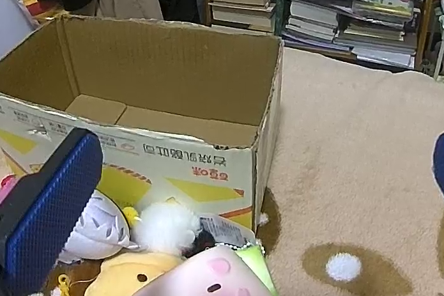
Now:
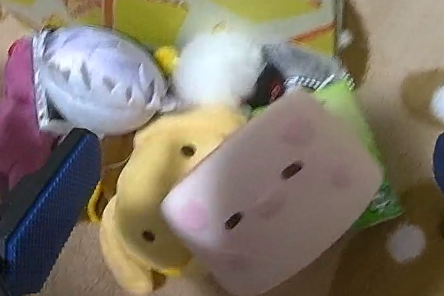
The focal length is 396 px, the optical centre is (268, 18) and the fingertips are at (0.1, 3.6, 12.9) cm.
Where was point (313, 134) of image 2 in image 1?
[229, 271]
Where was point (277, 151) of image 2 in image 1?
[207, 275]
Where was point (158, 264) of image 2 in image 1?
out of view
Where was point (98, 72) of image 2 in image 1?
[89, 214]
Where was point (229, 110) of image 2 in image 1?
[173, 256]
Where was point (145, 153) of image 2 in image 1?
[109, 275]
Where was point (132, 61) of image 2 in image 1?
[111, 212]
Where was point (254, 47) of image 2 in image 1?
[194, 217]
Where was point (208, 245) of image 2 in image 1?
out of view
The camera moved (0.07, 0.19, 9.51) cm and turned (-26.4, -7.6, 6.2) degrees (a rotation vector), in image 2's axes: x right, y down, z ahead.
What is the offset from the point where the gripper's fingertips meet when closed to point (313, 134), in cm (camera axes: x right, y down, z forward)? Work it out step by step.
In image 1: (229, 271)
Lens distortion: too large to triangulate
Depth by eye ~ 13.3 cm
Right of the camera ~ 1.6 cm
Down from the camera ~ 4.1 cm
Offset = (right, down, depth) - fingertips = (1.6, 4.1, 13.3) - (0.1, 3.6, 12.9) = (1.5, 0.5, 0.4) cm
Would closing now pinch that exact spot? yes
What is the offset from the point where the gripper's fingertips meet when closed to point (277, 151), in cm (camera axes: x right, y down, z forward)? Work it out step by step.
In image 1: (207, 275)
Lens distortion: too large to triangulate
Depth by eye ~ 12.8 cm
Right of the camera ~ 0.3 cm
Down from the camera ~ 4.5 cm
Offset = (right, down, depth) - fingertips = (0.3, 4.5, 12.8) - (0.1, 3.6, 12.9) = (0.2, 0.9, -0.1) cm
Would closing now pinch that exact spot? yes
